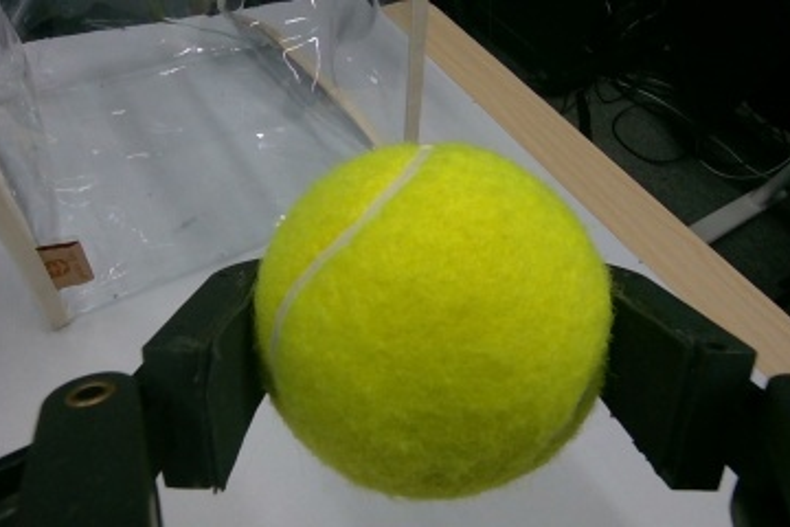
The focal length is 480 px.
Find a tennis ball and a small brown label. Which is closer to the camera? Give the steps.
Tennis ball: pixel (433, 288), depth ≈ 6.7 cm
Small brown label: pixel (69, 268), depth ≈ 23.6 cm
Depths: 6.7 < 23.6
Closer: tennis ball
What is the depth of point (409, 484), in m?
0.073
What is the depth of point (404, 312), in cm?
6.8
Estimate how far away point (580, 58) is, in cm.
150.3
